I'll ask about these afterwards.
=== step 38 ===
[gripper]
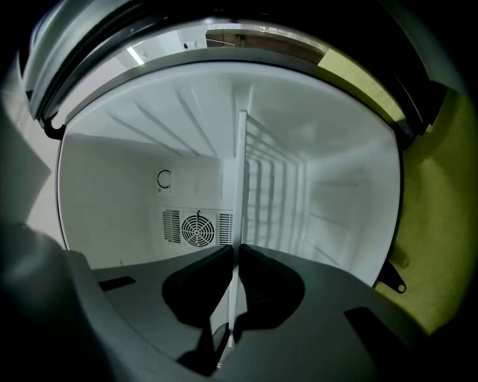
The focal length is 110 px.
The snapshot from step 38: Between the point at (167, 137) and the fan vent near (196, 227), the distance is 20 cm.
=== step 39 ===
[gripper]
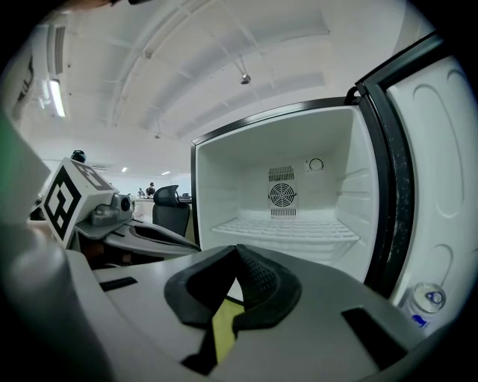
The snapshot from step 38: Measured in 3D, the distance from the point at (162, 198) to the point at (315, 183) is 36 cm.
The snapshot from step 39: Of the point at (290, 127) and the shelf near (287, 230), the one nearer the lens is the point at (290, 127).
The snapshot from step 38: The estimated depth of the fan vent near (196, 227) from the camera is 25 cm.
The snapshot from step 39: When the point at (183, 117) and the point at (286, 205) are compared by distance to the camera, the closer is the point at (286, 205).
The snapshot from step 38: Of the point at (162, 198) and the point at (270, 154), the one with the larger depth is the point at (162, 198).
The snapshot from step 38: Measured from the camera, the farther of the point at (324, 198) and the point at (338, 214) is the point at (324, 198).
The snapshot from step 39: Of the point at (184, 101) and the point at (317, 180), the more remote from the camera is the point at (184, 101).
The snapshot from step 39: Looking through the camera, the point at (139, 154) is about 314 cm away.
